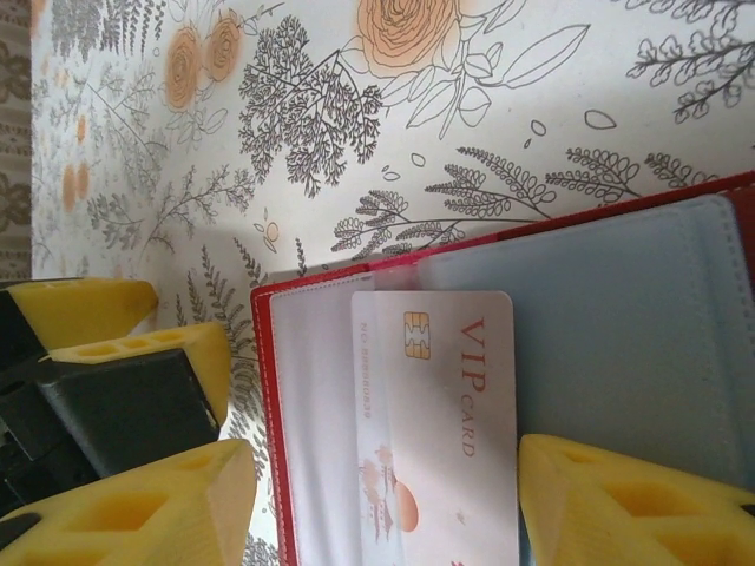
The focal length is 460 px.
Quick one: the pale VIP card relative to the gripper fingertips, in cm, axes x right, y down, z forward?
(1.2, -1.9, 2.1)
